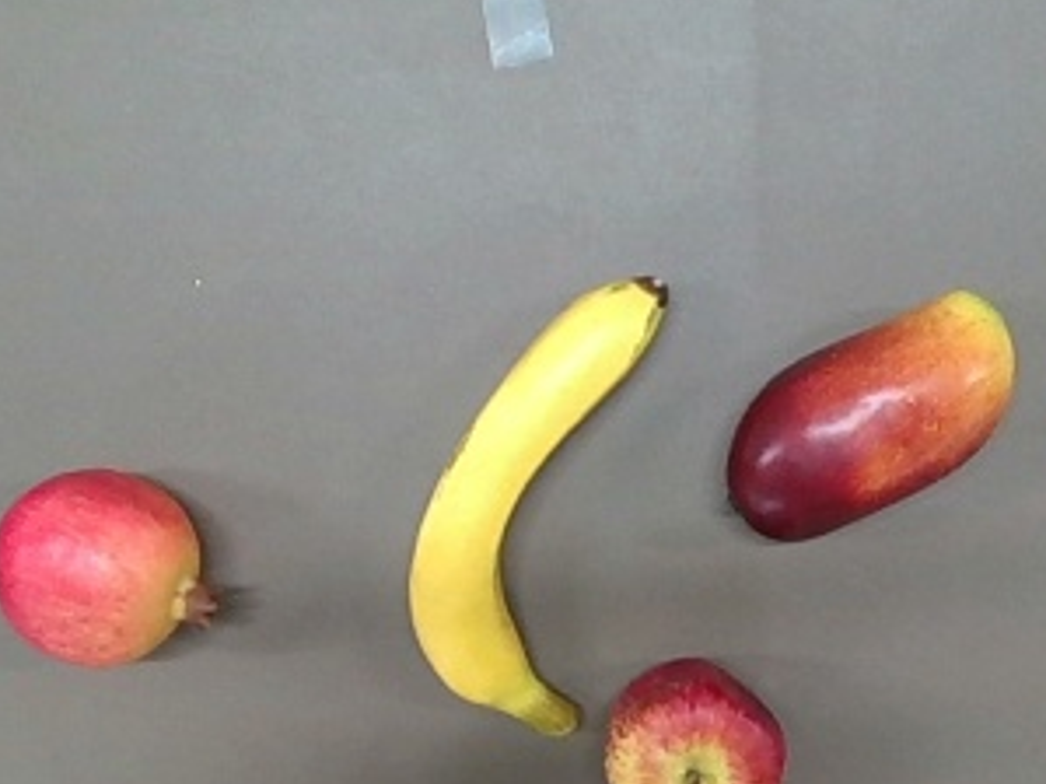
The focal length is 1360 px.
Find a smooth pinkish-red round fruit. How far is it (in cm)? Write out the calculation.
Position in the image: (103, 565)
Edge pixels: (79, 470), (118, 666)
Span in pixels = sqrt((118 - 79)^2 + (666 - 470)^2) = 200 px
Actual span: about 7.6 cm
Distance from the camera = focal length * actual span / span in pixels = 1360 * 7.6 / 200 = 51.7 cm
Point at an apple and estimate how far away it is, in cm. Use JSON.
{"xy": [690, 754], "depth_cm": 51.7}
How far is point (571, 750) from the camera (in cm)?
58.3
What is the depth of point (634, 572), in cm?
56.5
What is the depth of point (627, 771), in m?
0.521
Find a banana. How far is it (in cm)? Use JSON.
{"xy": [491, 519], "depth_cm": 52.8}
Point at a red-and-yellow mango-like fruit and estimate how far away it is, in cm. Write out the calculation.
Position in the image: (876, 414)
Edge pixels: (729, 491), (1017, 347)
Span in pixels = sqrt((1017 - 729)^2 + (491 - 347)^2) = 322 px
Actual span: about 11.9 cm
Distance from the camera = focal length * actual span / span in pixels = 1360 * 11.9 / 322 = 50.3 cm
